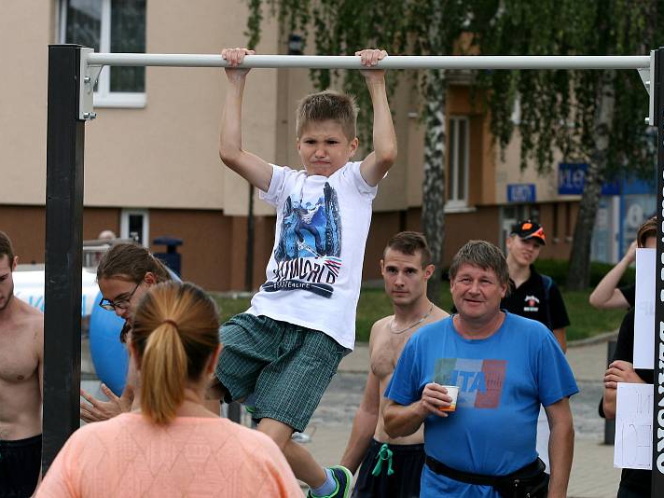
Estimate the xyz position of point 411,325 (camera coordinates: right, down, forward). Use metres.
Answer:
(0.40, 0.38, 10.60)

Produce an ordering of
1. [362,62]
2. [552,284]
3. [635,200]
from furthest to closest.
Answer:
[635,200]
[552,284]
[362,62]

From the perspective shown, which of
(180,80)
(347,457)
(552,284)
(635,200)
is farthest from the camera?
(635,200)

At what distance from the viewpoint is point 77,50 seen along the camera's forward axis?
8.02 meters

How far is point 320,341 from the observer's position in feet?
27.4

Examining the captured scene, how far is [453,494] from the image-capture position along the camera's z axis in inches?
331

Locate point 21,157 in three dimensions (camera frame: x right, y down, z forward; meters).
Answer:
(-5.33, -1.58, 36.18)

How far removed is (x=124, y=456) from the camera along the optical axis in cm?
524

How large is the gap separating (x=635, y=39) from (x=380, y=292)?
7.73 m

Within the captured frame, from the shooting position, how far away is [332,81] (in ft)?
114

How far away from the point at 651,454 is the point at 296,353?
155cm

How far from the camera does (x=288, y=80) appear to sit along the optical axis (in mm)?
35559

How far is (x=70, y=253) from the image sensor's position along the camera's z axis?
7.82m

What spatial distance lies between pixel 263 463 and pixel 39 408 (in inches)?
210

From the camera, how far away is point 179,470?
5223 millimetres

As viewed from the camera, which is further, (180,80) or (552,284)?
(180,80)

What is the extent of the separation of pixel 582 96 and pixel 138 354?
32038 mm

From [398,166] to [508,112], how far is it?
24.0 feet

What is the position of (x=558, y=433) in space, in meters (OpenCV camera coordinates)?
(0.91, 0.74, 8.48)

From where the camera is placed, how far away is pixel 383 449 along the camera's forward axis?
411 inches

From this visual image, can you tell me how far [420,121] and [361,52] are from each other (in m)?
23.3

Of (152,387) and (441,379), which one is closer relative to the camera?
(152,387)

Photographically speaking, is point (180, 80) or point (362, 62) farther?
point (180, 80)
